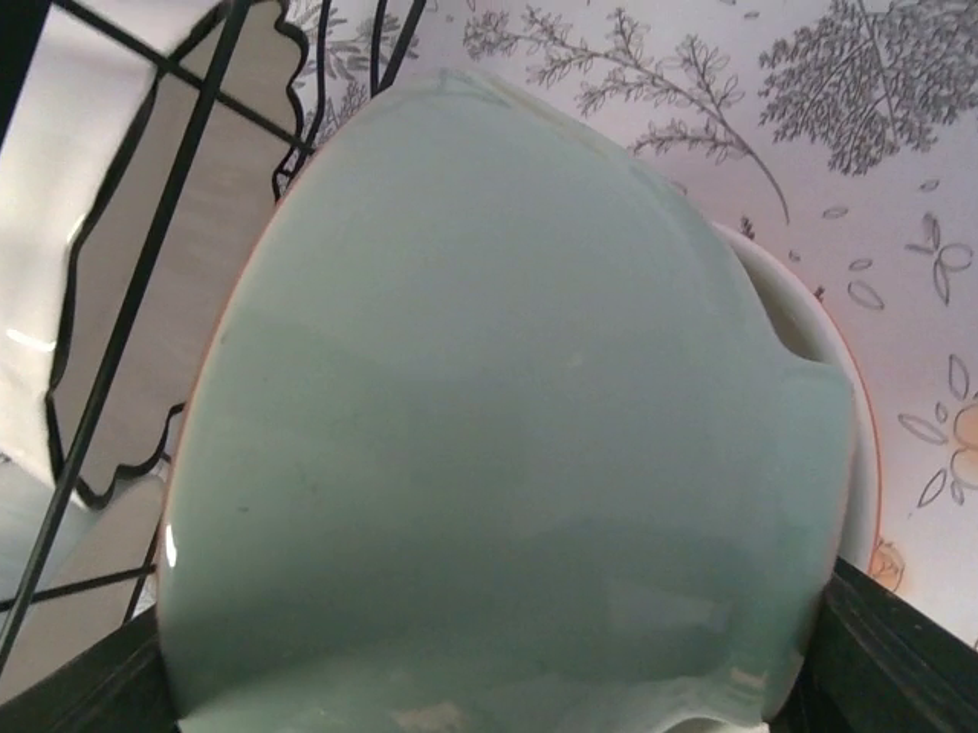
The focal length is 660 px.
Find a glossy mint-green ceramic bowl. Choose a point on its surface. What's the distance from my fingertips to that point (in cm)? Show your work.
Where the fingertips would meet: at (485, 605), depth ~ 9.5 cm
Glossy mint-green ceramic bowl: at (508, 500), depth ~ 7.9 cm
Forward = object depth - fingertip depth = 7.9 - 9.5 = -1.6 cm
Right of the fingertips ~ 0.2 cm
Down from the fingertips ~ -1.8 cm
Total distance = sqrt(forward**2 + right**2 + down**2) = sqrt((-1.6)**2 + 0.2**2 + (-1.8)**2) = 2.4 cm
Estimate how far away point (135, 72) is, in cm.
11.7
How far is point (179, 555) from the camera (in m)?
0.08
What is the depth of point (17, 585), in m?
0.15
